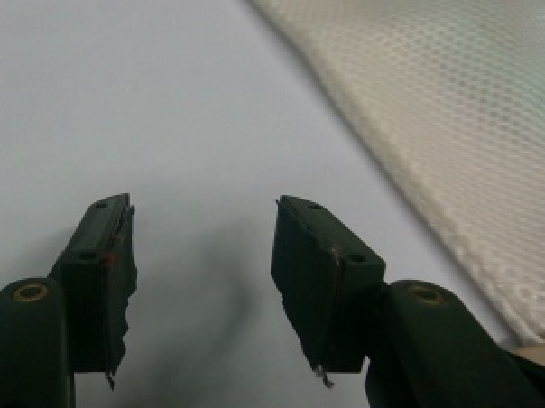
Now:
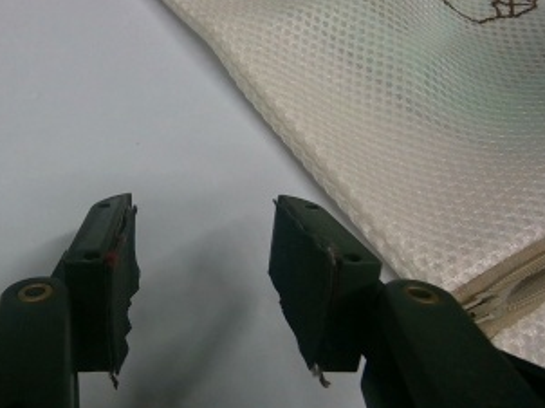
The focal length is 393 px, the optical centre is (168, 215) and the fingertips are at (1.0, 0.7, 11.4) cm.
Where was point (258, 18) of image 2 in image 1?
[358, 28]
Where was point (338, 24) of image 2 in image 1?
[443, 38]
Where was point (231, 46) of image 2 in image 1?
[327, 54]
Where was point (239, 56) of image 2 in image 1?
[334, 65]
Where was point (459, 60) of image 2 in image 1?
out of view
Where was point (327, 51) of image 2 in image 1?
[429, 65]
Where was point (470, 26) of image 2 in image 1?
out of view
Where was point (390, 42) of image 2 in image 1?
[500, 60]
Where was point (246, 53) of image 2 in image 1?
[342, 62]
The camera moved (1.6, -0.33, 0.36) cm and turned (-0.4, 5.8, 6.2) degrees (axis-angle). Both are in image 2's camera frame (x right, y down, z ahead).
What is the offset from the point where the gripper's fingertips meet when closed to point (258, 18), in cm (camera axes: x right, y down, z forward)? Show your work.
Same point in image 1: (358, 28)
Lens distortion: small
Corrected for the turn = (358, 28) rotated by (0.4, -5.8, -6.2) degrees = (291, 15)
Parallax in x = 291 - 258 = 33 px
Pixels from centre = 291 - 168 = 123 px
Depth = (focal length * move right - pixels from centre * move ahead) / parallax = (393 * 1.6 - 123 * 0.36) / 33 = (628.8 - 44.28) / 33 = 584.52 / 33 = 17.7 cm
Right of the camera = (x - centre x) * depth / focal length = (258 - 168) * 17.7 / 393 = 4.1 cm
Down from the camera = (y - centre y) * depth / focal length = (18 - 215) * 17.7 / 393 = -8.9 cm
Offset = (right, down, depth) - fingertips = (4.1, -8.9, 17.7) - (1.0, 0.7, 11.4) = (3.1, -9.6, 6.3) cm
If I closed now, would that point be between the fingertips? no
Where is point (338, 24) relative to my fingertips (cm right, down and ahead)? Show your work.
Same point in image 1: (443, 38)
Lens distortion: small
Corrected for the turn = (443, 38) rotated by (0.4, -5.8, -6.2) degrees = (369, 20)
Parallax in x = 369 - 338 = 31 px
Pixels from centre = 369 - 168 = 201 px
Depth = (focal length * move right - pixels from centre * move ahead) / parallax = (393 * 1.6 - 201 * 0.36) / 31 = (628.8 - 72.36) / 31 = 556.44 / 31 = 17.9 cm
Right of the camera = (x - centre x) * depth / focal length = (338 - 168) * 17.9 / 393 = 7.7 cm
Down from the camera = (y - centre y) * depth / focal length = (24 - 215) * 17.9 / 393 = -8.7 cm
Offset = (right, down, depth) - fingertips = (7.7, -8.7, 17.9) - (1.0, 0.7, 11.4) = (6.7, -9.4, 6.5) cm
If I closed now, would that point be between the fingertips? no
